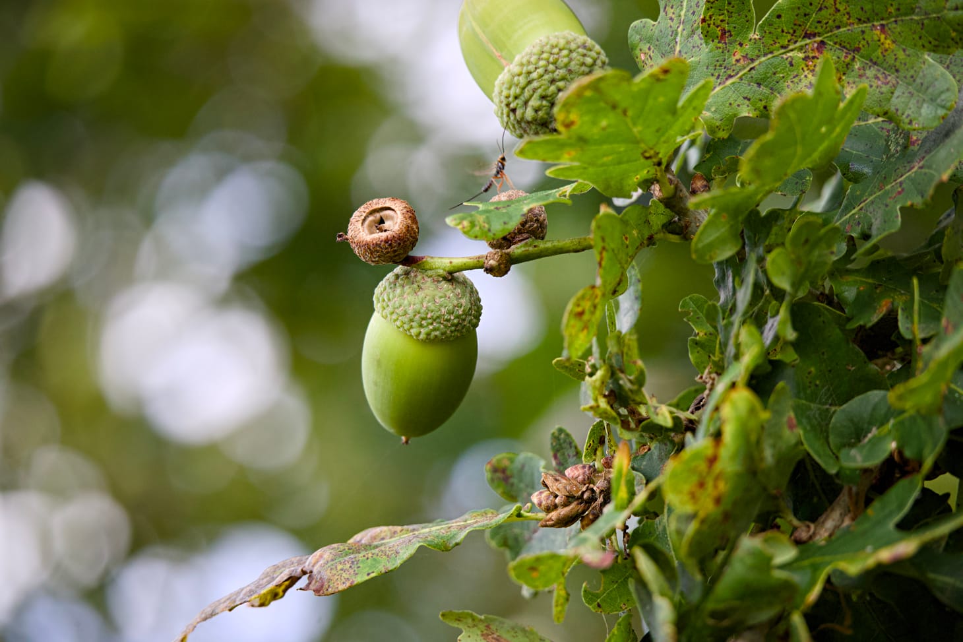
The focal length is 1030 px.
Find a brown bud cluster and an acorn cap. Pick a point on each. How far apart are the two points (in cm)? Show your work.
Brown bud cluster: pixel (573, 495), depth ≈ 14.8 cm
Acorn cap: pixel (543, 81), depth ≈ 15.8 cm
Offset in the image plane ≈ 6.2 cm
Depth offset = 15.8 - 14.8 = 1.0 cm
Straight-line distance = sqrt(offset in the image plane^2 + depth offset^2) = sqrt(6.2^2 + 1.0^2) = 6.3 cm
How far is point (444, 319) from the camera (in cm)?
17.2
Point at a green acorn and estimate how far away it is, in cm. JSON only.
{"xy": [419, 348], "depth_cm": 17.9}
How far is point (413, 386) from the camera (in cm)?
18.1
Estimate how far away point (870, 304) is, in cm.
13.1
